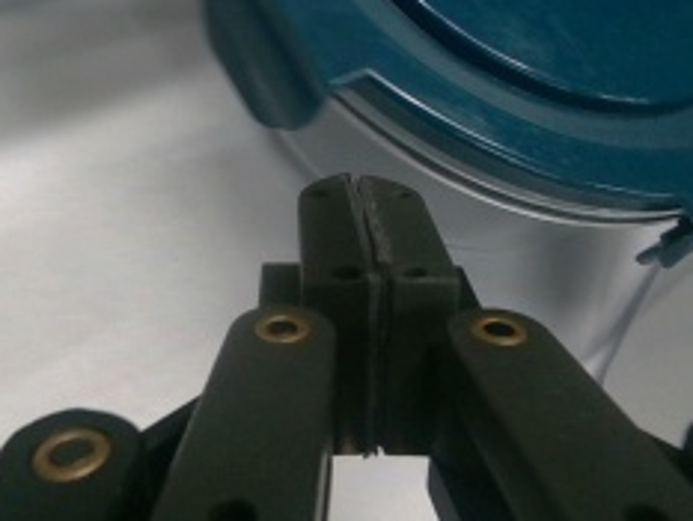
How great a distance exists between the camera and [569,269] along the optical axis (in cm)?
19.6

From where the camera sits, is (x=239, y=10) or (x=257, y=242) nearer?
(x=239, y=10)

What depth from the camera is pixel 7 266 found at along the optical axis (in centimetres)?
14.6

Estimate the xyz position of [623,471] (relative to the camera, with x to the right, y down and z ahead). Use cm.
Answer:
(2.4, 1.9, 5.8)

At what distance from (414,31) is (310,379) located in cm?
8.1

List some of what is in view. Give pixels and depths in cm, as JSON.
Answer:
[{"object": "teal lid", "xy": [575, 25], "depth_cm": 13.3}]

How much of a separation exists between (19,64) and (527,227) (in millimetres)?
150

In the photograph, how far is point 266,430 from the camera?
62mm

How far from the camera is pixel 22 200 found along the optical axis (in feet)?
0.50

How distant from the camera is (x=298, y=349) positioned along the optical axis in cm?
7.4

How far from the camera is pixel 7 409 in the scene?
0.14m

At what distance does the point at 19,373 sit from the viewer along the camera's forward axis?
139 millimetres

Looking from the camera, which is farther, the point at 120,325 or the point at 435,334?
the point at 120,325

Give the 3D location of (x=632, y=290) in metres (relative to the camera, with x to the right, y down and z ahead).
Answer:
(0.086, 0.009, 0.200)

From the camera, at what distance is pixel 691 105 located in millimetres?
138

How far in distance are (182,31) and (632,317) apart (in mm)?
157

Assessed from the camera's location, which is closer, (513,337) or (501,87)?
(513,337)

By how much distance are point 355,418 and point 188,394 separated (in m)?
0.07
